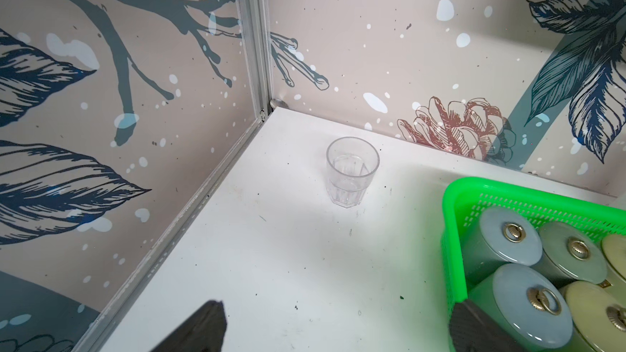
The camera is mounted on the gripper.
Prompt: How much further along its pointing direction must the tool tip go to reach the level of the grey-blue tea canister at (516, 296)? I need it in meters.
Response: About 0.103 m.

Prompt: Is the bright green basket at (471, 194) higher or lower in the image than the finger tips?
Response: Higher.

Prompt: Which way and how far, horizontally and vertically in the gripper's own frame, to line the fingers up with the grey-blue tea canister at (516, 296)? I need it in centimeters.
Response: 18.0 cm to the right / 12.7 cm down.

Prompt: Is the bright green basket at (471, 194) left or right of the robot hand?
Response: Right.

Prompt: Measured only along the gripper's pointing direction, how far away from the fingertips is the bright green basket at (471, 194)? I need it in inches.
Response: About 9.6 in.

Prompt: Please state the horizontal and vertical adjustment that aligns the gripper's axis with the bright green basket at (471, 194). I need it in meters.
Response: 0.196 m to the right / 0.101 m down.

